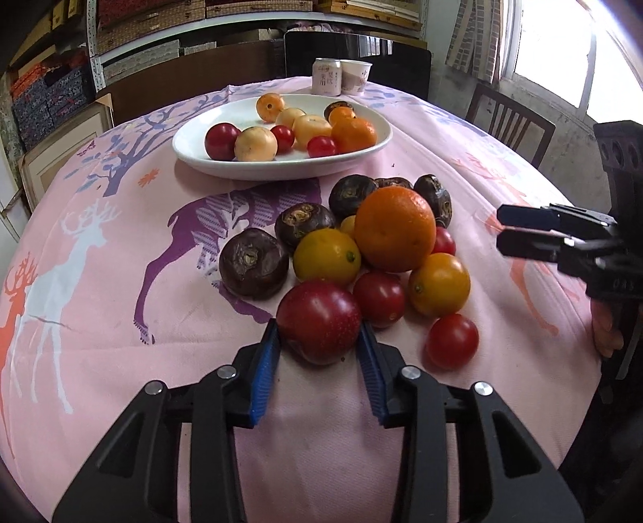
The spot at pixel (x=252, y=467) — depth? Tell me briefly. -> The camera sees the spot at pixel (x=252, y=467) at a depth of 3.3 inches.
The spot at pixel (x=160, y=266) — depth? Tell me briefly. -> The camera sees the spot at pixel (x=160, y=266) at a depth of 6.1 inches.
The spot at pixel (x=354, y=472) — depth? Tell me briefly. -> The camera sees the spot at pixel (x=354, y=472) at a depth of 3.2 inches.
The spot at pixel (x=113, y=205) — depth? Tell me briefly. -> The camera sees the spot at pixel (x=113, y=205) at a depth of 7.9 inches.
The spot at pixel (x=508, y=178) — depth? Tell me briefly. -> The camera sees the spot at pixel (x=508, y=178) at a depth of 10.3 inches.
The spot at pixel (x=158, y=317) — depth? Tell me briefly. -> The camera sees the spot at pixel (x=158, y=317) at a depth of 5.1 inches.
